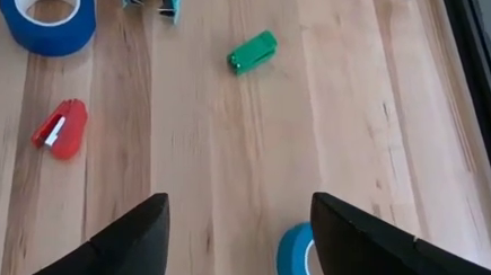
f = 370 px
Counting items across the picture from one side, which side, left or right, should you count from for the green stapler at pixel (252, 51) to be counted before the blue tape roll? right
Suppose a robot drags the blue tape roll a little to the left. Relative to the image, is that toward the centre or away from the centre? away from the centre
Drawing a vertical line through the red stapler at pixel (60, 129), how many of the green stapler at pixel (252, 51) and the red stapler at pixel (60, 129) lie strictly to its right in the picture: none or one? one
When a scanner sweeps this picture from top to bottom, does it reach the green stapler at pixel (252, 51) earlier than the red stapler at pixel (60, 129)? yes
